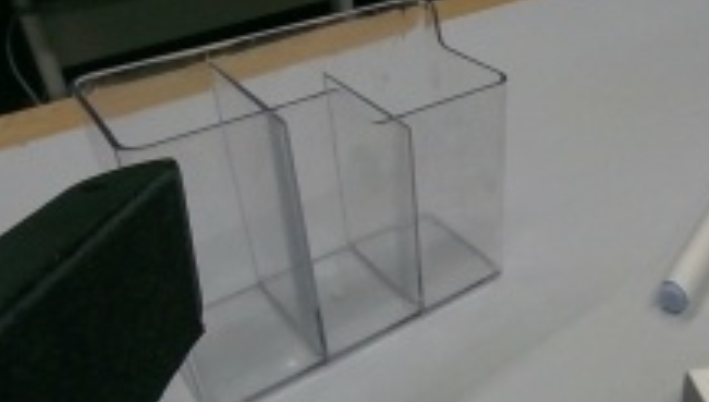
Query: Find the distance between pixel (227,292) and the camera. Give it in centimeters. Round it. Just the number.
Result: 22
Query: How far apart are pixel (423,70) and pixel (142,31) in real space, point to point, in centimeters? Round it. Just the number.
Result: 168
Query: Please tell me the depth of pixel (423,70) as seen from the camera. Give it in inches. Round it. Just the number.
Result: 11
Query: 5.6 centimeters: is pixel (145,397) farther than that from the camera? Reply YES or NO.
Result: YES
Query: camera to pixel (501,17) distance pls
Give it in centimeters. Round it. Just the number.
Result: 56
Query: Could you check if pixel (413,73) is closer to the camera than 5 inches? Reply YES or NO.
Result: NO
